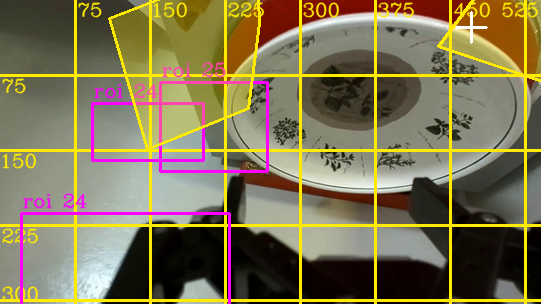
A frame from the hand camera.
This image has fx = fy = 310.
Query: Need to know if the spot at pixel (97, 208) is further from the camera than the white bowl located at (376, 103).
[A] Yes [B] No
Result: [A]
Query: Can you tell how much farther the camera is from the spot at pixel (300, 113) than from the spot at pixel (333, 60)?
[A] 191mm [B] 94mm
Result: [B]
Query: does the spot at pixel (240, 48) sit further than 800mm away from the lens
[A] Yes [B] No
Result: [B]
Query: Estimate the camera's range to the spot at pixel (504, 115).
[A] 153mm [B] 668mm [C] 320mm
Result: [C]
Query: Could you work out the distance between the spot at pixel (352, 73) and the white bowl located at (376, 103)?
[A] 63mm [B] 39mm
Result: [A]
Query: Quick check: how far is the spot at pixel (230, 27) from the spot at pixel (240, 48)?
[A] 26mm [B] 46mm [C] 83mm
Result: [A]
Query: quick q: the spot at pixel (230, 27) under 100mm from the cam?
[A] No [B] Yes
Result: [A]
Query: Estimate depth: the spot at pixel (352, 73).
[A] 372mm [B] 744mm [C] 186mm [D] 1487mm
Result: [A]
